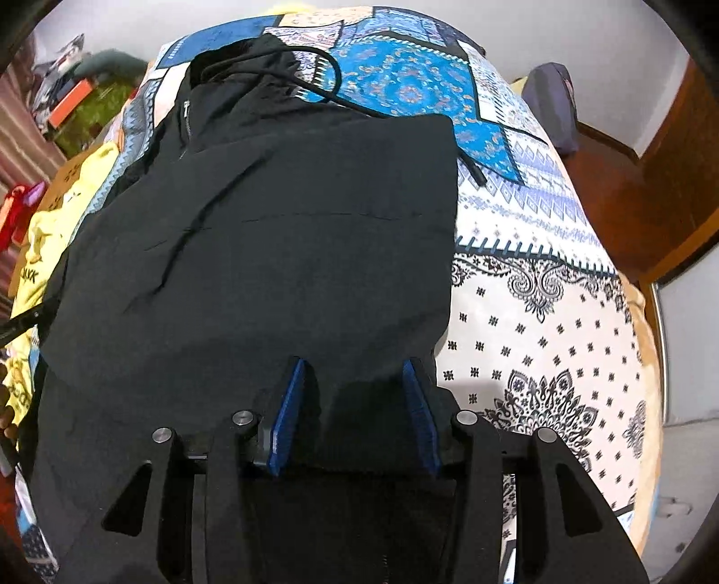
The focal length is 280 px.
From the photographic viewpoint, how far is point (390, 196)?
0.168 m

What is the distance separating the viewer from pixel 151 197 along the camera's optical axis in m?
0.180

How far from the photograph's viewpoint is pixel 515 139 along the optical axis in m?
0.270

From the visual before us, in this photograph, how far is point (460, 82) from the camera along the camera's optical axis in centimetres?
28.0

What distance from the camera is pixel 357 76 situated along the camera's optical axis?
10.91 inches

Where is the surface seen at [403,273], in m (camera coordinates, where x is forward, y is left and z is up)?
(0.153, -0.030, 0.014)

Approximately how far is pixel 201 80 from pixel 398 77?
0.288m

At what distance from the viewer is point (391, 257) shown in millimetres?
157

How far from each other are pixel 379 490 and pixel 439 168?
0.202 m

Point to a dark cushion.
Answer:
[553, 103]

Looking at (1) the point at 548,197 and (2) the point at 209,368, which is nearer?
(2) the point at 209,368

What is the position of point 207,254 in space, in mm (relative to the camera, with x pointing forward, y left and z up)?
(164, 94, 29)

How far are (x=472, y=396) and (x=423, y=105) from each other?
1.080 feet

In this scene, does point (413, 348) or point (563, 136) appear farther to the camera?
point (563, 136)

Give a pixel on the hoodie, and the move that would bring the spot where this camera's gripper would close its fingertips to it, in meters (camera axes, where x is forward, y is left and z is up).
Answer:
(270, 247), offset (0.033, 0.050, 0.067)

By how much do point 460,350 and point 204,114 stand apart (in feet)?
1.034

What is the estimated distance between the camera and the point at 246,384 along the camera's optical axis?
0.135 m

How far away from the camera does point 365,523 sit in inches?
4.14

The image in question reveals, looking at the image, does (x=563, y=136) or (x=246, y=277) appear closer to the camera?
(x=246, y=277)
